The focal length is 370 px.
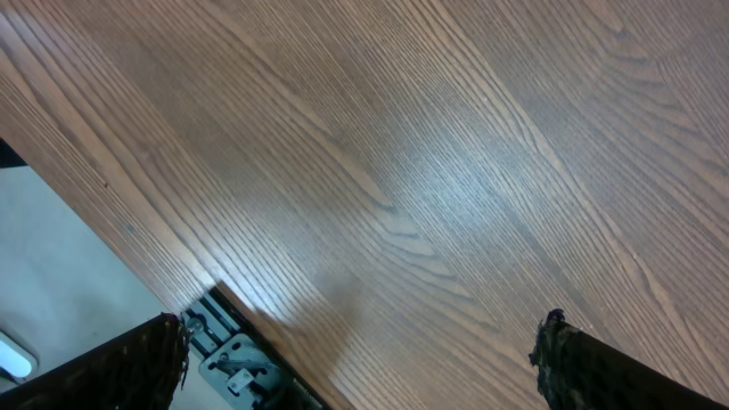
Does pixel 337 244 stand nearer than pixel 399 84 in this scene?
No

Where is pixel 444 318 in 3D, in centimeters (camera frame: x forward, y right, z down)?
(40.6, 8.6, 12.3)

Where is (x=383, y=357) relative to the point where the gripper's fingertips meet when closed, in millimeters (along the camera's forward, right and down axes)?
(319, 20, 136)

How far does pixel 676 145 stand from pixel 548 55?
0.16m

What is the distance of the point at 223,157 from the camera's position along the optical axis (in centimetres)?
38.3

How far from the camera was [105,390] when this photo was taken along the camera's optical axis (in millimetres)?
69

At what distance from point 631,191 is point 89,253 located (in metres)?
0.58

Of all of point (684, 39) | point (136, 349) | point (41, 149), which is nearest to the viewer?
point (136, 349)

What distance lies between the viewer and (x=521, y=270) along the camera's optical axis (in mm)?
395

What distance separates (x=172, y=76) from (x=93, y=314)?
0.933 feet

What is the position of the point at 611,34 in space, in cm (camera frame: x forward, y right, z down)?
(35.8, 23.9, -16.7)

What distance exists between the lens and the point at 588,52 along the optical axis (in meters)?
0.36

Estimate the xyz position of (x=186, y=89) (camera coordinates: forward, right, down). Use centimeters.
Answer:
(37.3, -18.3, -11.8)

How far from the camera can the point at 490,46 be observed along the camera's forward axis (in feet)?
1.19

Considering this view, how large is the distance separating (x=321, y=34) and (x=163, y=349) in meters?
0.34

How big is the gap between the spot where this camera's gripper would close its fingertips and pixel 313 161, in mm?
302

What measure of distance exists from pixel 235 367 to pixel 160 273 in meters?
0.13

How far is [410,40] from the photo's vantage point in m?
0.36

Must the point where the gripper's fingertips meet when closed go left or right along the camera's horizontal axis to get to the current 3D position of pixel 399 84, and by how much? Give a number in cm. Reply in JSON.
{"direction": "right", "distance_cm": 3.4}

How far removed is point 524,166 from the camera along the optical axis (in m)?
0.38

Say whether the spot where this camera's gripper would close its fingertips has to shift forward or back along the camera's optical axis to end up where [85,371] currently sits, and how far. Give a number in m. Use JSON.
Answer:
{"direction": "back", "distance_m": 0.030}

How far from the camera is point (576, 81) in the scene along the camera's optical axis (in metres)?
0.36

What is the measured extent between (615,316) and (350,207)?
1.028ft

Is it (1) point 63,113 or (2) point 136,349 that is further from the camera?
(1) point 63,113

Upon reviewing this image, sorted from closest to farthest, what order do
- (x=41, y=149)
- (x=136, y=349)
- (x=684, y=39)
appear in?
(x=136, y=349)
(x=684, y=39)
(x=41, y=149)

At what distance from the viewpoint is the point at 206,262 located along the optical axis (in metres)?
0.40
